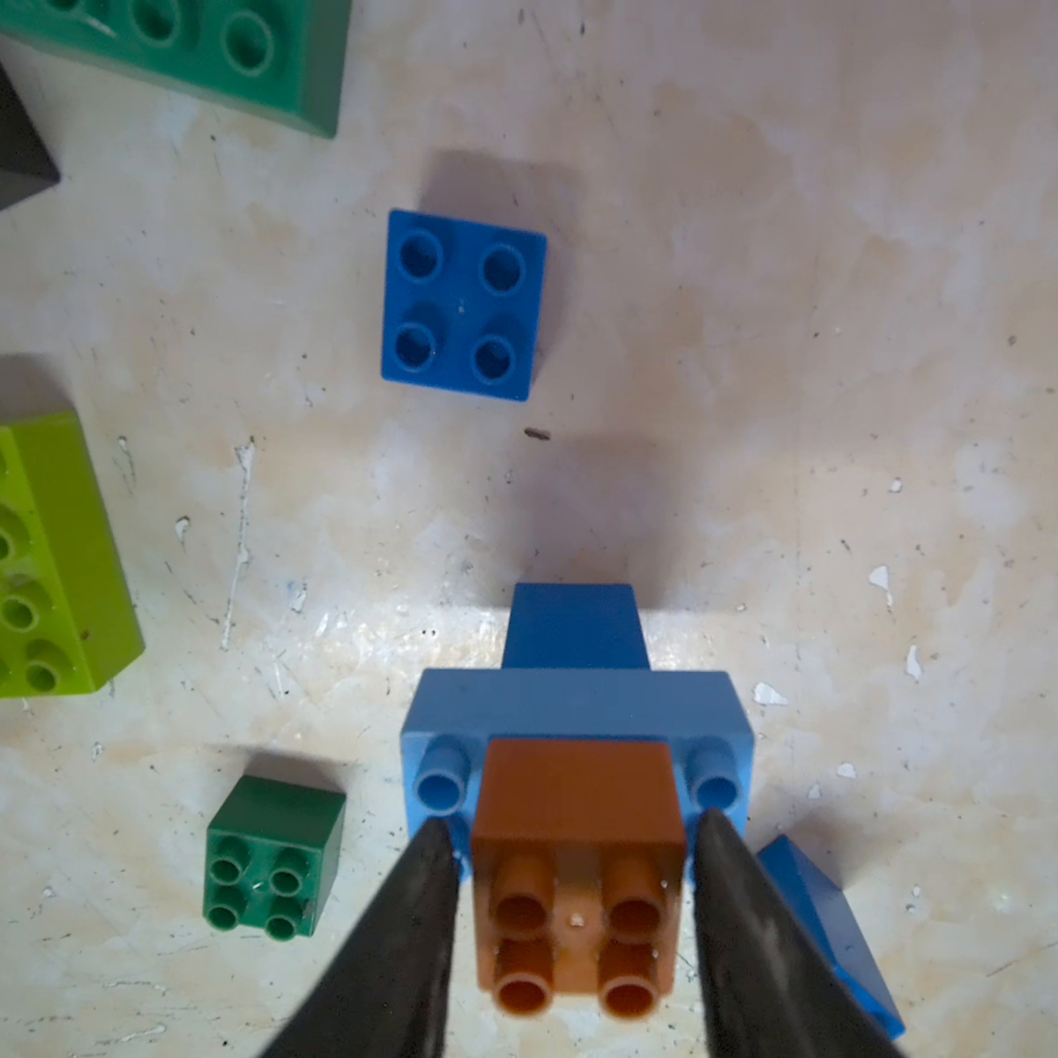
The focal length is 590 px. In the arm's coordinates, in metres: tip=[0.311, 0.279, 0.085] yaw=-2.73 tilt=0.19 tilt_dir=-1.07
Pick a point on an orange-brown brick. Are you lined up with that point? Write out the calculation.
Orange-brown brick: at (581, 798)
Where the gripper would land: (574, 847)
Gap right in the image ≈ 0.002 m
Gap up in the image ≈ 0.011 m
Image right, in the arm's axes = (cos(yaw), sin(yaw)) = (cos(-2.73), sin(-2.73)) = (-0.916, -0.400)
Image up, in the arm's axes = (-sin(yaw), cos(yaw)) = (0.400, -0.916)
Move = gap right × image right + gap up × image up = 0.002 × (-0.916, -0.400) + 0.011 × (0.400, -0.916) = (0.003, -0.011) m
Target = tip + move = (0.311, 0.279) + (0.003, -0.011) = (0.314, 0.268) m
Length of the move = √(0.003² + (-0.011)²) = 0.011 m
Lined up (within 0.02 m)? 0.011 < 0.02, so yes
